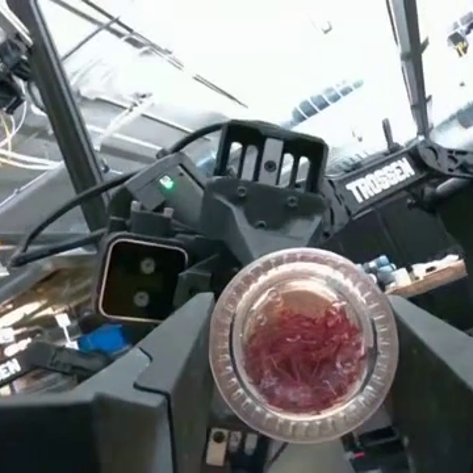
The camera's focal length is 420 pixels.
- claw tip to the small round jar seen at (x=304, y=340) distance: 18 mm
